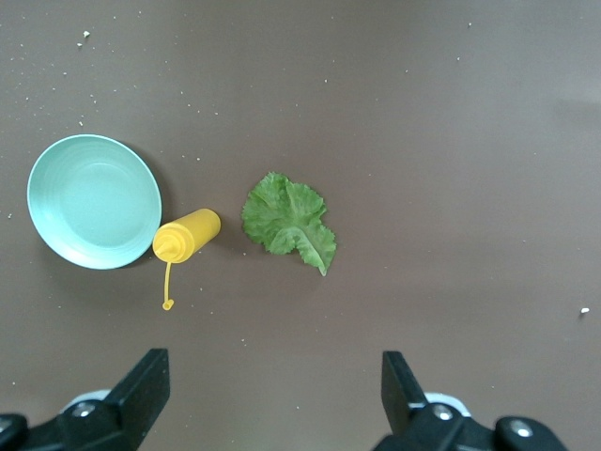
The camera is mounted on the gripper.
Which would the camera see as farther away: the point at (x=543, y=388) or the point at (x=53, y=68)? Use a full sentence. When the point at (x=543, y=388) and the point at (x=53, y=68) are compared by camera distance, the farther is the point at (x=543, y=388).
Which would the camera see as farther away: the point at (x=444, y=414) or the point at (x=479, y=412)? Use a full sentence. When the point at (x=444, y=414) and the point at (x=479, y=412) are compared by camera distance, the farther is the point at (x=479, y=412).
Estimate depth: the point at (x=6, y=162). Use a full sentence. From the lens, the point at (x=6, y=162) is about 54.4 cm away.
Could you check if the point at (x=355, y=183) is closer to the camera than 30 cm? (Y/N) N
How much distance separates the camera from the point at (x=551, y=221)? Use a full sentence. The image puts the point at (x=551, y=221) at a depth of 54.4 cm.
Could you tell me how far apart the point at (x=444, y=414) and the point at (x=551, y=221) really are? Reply in plain English. Straight-line distance, the point at (x=444, y=414) to the point at (x=551, y=221): 55.9 cm.
